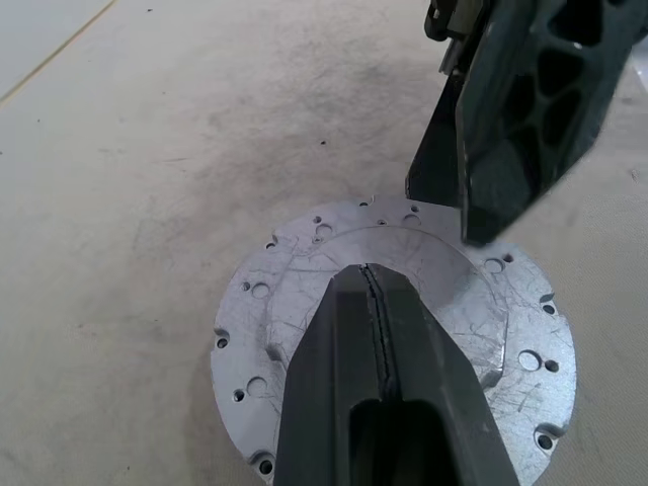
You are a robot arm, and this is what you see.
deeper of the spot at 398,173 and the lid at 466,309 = spot at 398,173
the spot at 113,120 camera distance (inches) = 7.9
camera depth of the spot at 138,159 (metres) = 0.183
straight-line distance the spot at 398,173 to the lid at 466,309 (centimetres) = 8.1
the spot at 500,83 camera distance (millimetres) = 73
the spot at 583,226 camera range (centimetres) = 14.4
